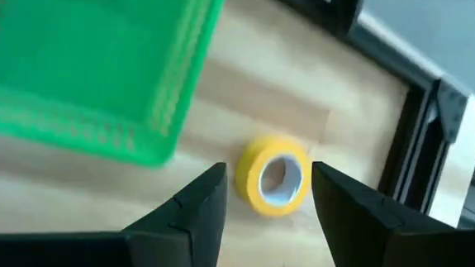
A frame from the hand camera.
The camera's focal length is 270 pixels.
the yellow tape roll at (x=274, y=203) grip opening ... 0.06 meters.
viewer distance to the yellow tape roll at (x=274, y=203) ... 0.22 meters.
